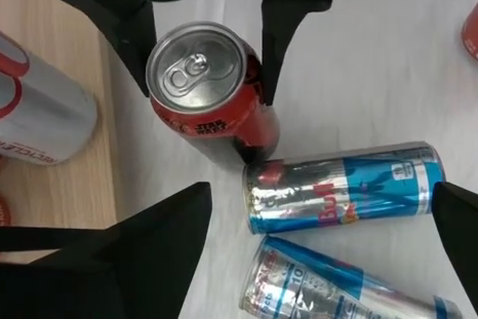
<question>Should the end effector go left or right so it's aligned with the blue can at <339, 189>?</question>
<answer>right</answer>
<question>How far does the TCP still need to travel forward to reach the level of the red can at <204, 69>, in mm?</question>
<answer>74</answer>
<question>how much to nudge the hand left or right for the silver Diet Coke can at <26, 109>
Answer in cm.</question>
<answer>left: 15.7</answer>
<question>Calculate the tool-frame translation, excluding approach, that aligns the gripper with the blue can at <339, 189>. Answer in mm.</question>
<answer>right: 23; down: 51</answer>
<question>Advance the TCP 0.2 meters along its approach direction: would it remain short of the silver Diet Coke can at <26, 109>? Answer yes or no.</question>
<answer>No.</answer>
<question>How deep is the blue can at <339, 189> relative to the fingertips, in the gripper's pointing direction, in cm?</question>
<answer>9.8</answer>
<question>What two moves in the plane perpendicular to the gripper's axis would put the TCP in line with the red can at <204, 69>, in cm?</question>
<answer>left: 5.3; up: 3.1</answer>
